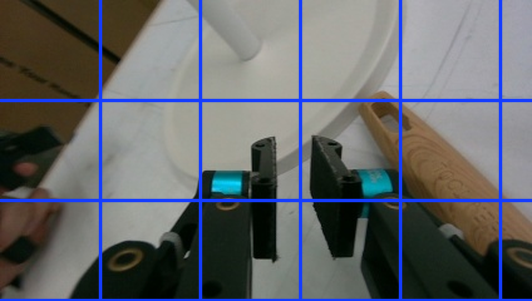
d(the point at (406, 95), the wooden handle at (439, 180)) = 5.3 centimetres.
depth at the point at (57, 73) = 156.7 centimetres.
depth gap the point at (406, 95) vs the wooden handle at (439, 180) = 3.7 centimetres.
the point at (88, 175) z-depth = 33.1 centimetres.
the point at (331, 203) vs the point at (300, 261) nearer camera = The point at (331, 203).
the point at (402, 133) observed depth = 10.8 centimetres.
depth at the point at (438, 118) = 11.7 centimetres.
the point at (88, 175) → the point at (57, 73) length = 165.6 centimetres.
